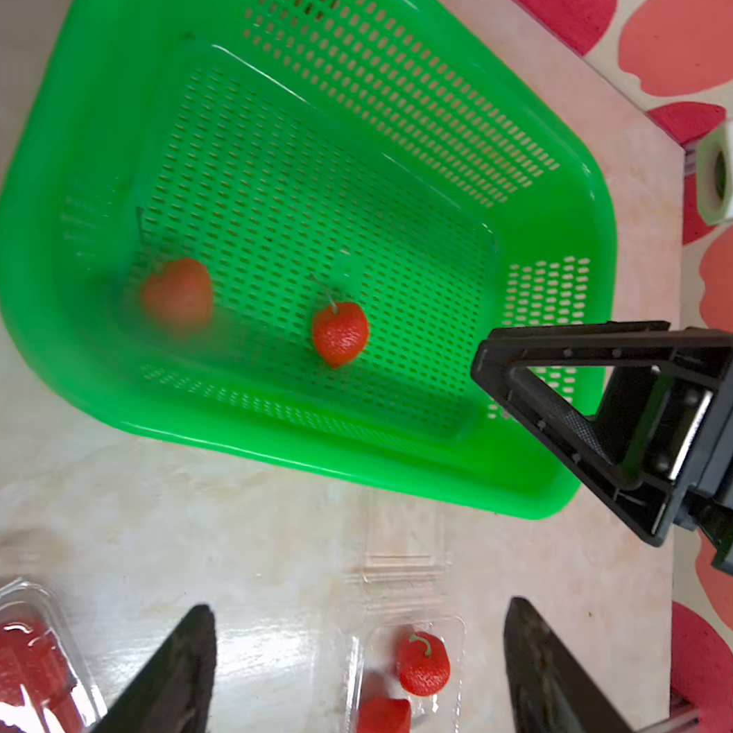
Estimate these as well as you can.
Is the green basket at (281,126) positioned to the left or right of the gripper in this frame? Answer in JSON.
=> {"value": "left"}
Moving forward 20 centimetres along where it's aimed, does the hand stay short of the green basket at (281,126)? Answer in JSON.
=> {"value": true}
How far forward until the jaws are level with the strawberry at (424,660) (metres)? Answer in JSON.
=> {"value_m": 0.147}
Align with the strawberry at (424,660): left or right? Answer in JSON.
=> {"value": "right"}
